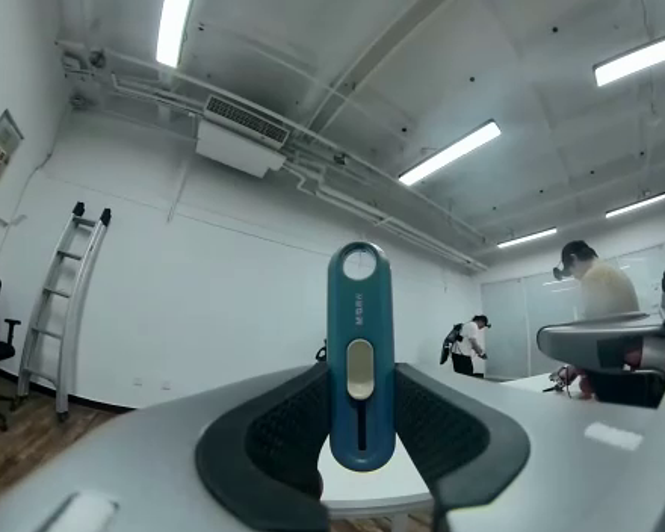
**Question:** Which one is more distant from the lens: point [318, 114] or point [431, 342]?
**Answer:** Point [431, 342] sits farther back.

**Question:** What's the range from the camera to point [420, 309]?
**Answer:** It's about 2.42 m away.

**Question:** Camera distance of point [219, 348]?
**Answer:** I'd estimate 1.53 m.

**Question:** What's the distance between point [343, 65] and point [216, 286]?
**Answer:** I'd say 1.78 m.

**Question:** What's the length of the vector from point [318, 114] to point [219, 348]?
**Answer:** It's about 1.94 m.

**Question:** Let me know the depth of point [207, 253].
**Answer:** About 1.57 m.

**Question:** Looking at this photo, what's the depth of point [216, 286]?
**Answer:** It's 1.57 m away.

